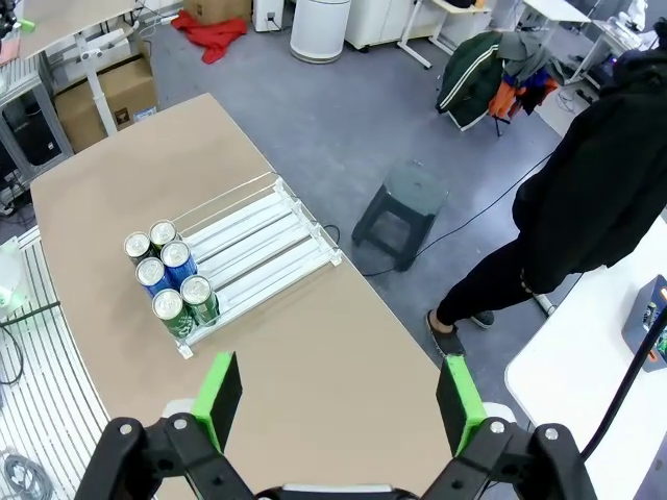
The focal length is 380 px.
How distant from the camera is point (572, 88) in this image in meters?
3.20

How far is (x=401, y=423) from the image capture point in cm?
66.5

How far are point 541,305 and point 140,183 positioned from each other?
199.0 cm

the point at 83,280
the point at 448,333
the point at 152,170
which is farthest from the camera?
the point at 448,333

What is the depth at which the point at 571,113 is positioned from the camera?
2.92 metres

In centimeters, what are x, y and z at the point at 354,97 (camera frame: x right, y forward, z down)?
(15.1, 237.8, -110.1)

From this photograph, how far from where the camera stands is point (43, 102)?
4.256 ft

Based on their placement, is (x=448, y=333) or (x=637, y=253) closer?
(x=637, y=253)

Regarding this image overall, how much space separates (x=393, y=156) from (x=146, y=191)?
5.417 feet

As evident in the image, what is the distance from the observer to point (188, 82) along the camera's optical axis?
7.333 ft

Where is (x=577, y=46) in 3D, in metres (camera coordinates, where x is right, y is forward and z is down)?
(3.510, 3.906, -3.058)

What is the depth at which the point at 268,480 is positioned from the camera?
23.01 inches

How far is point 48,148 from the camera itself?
1.54 meters

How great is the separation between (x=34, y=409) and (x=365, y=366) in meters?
0.81

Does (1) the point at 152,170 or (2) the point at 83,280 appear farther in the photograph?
(1) the point at 152,170

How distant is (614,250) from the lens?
0.73m

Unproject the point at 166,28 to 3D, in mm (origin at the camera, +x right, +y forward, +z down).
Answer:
(-1417, 2548, -1973)

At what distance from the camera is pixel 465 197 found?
83.89 inches

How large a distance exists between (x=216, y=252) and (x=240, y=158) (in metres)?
0.27

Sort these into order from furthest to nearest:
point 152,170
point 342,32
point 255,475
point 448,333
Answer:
1. point 342,32
2. point 448,333
3. point 152,170
4. point 255,475

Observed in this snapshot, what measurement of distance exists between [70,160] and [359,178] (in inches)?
59.80

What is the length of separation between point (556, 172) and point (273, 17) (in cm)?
261.1
